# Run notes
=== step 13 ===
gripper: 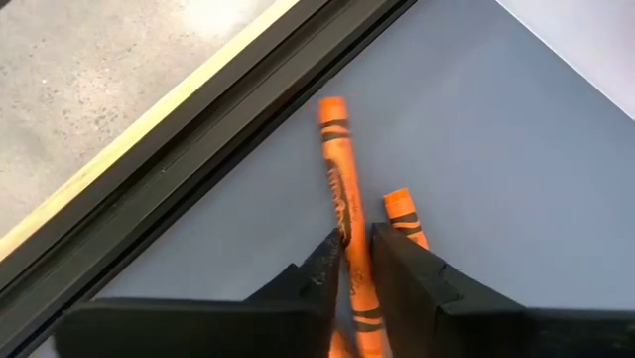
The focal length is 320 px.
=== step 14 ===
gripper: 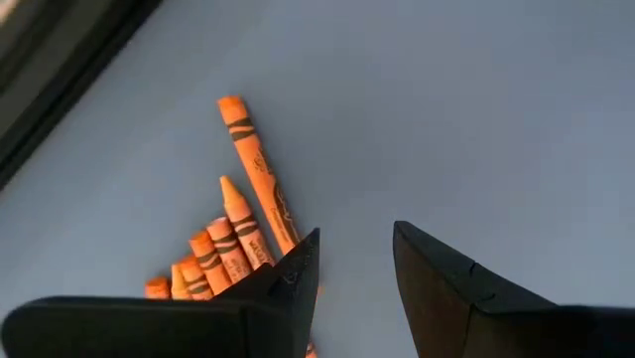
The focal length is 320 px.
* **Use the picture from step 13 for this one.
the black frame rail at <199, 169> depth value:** 97mm.
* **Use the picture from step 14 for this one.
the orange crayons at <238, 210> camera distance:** 126mm.
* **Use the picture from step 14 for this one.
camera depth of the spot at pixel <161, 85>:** 118mm.
